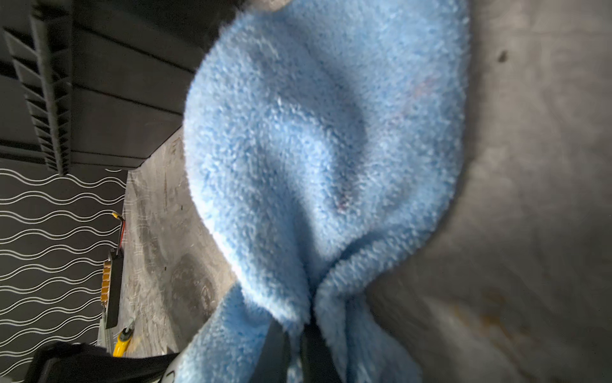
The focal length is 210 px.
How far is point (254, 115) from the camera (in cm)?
7.3
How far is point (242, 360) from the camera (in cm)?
7.8
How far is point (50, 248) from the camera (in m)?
0.502
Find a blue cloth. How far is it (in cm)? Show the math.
Location: (326, 99)
Edge pixels: (190, 187), (452, 195)
Apparent size = sqrt((452 - 190)^2 + (195 - 187)^2) = 262 px
Real size: about 9.1 cm
Depth = focal length * real size / apparent size = 210 * 9.1 / 262 = 7.3 cm
